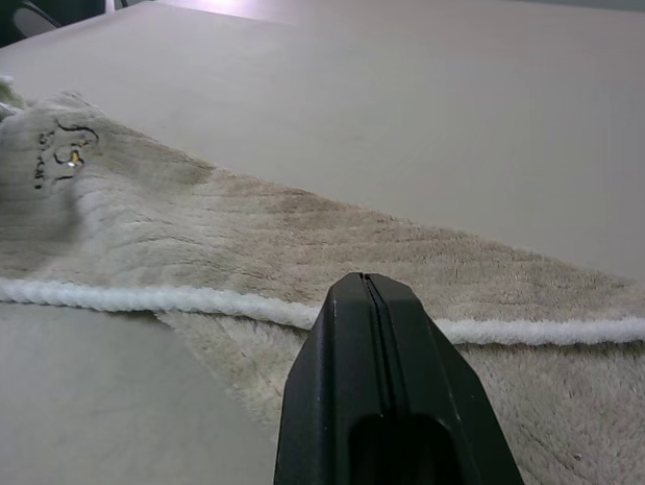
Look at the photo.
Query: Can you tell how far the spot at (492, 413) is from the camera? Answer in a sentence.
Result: I'd say 6.1 centimetres.
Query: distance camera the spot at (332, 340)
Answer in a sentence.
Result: The spot at (332, 340) sits about 6.7 centimetres away.
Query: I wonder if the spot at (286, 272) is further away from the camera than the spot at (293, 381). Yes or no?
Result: Yes
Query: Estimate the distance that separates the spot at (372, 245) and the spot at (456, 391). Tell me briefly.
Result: approx 8.9 centimetres
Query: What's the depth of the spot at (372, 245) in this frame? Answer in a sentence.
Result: I'd say 14.9 centimetres.
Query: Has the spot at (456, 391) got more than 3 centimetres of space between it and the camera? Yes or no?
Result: Yes
